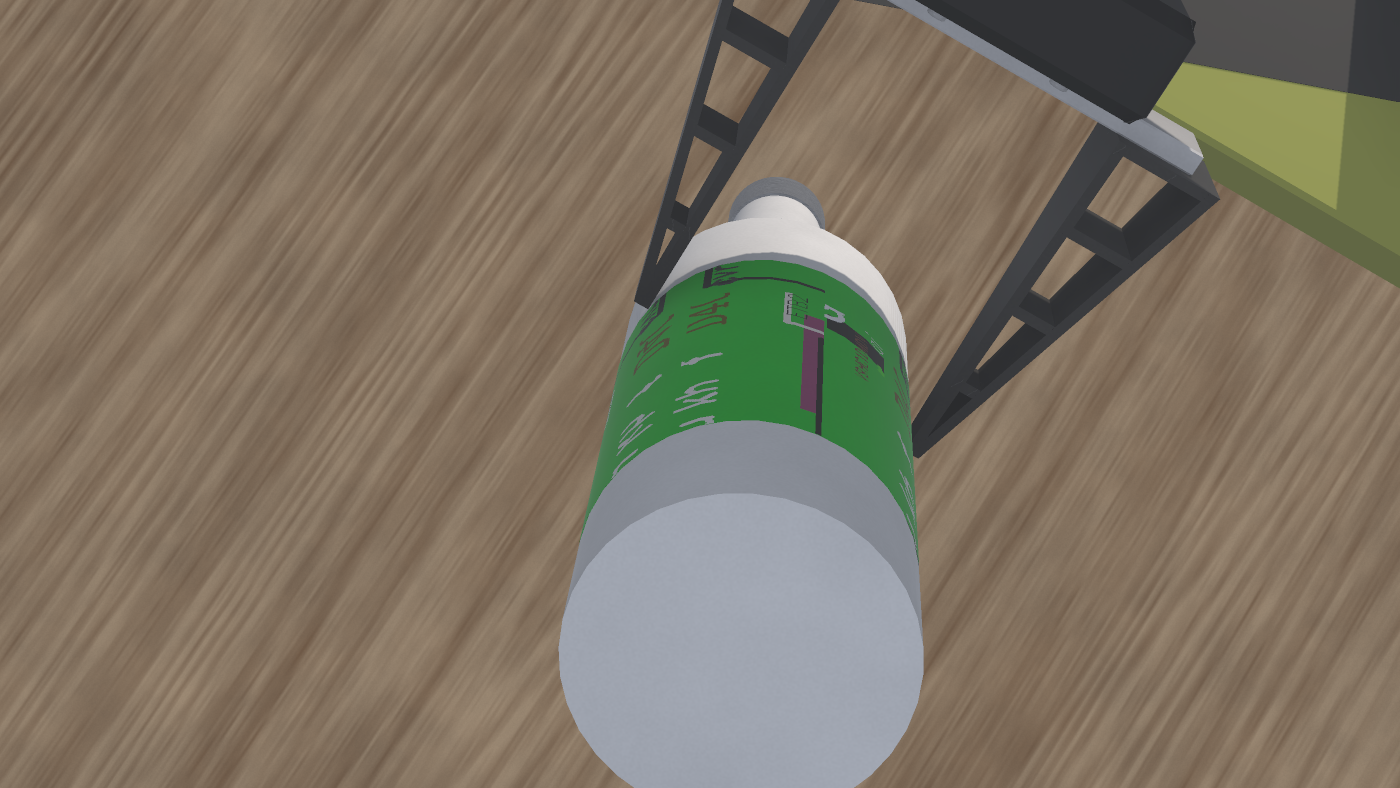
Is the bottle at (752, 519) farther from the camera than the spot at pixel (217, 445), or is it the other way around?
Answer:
The spot at pixel (217, 445) sits farther back.
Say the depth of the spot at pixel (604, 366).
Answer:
1.6 m or so.
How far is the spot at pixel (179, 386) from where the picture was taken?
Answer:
That's 1.6 m.
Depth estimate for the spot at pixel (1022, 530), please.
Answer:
About 1.6 m from the camera.
